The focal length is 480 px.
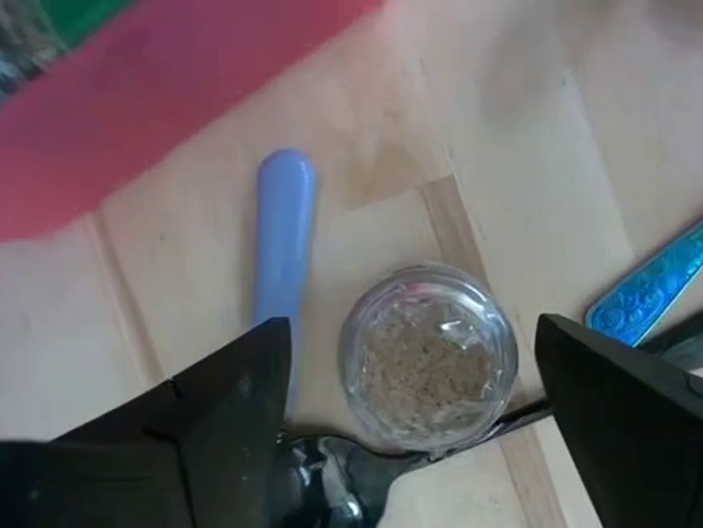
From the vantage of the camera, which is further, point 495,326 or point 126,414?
point 495,326

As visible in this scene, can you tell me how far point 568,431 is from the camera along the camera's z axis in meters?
0.097

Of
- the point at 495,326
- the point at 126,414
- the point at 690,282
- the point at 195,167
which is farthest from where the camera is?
the point at 195,167

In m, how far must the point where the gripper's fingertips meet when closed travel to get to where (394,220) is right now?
0.055

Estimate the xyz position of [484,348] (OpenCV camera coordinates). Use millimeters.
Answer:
(27, 17, 95)

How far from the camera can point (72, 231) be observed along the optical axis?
17.4cm

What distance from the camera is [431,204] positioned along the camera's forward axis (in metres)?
0.151

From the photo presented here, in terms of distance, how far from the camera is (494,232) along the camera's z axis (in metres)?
0.148

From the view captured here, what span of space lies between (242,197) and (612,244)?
0.392ft

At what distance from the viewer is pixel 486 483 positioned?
0.150 metres

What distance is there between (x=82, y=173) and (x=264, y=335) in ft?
0.286

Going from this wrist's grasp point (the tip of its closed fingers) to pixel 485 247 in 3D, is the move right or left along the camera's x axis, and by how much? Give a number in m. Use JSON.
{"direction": "right", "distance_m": 0.025}

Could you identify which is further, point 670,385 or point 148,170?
point 148,170

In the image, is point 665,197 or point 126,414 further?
point 665,197

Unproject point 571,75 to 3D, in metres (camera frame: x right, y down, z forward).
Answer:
(0.068, -0.058, 0.142)

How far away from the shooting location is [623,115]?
14.0 centimetres

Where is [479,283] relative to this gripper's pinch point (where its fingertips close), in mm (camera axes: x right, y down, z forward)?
(23, -12, 40)

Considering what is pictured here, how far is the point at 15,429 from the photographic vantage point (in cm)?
18.0

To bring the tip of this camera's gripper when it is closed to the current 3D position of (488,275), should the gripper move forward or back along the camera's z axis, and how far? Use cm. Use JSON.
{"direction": "forward", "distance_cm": 4.0}

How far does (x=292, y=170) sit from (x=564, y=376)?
0.099 meters

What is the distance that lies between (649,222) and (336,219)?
97mm

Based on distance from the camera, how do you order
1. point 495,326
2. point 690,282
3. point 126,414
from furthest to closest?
point 690,282, point 495,326, point 126,414

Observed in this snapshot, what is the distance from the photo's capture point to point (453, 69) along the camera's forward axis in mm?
149

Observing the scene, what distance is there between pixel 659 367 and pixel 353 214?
3.91 inches

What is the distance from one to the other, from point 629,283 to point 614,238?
14 millimetres

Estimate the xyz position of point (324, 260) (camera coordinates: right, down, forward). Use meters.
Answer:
(-0.009, -0.001, 0.157)

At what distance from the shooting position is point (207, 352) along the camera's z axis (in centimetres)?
16.6
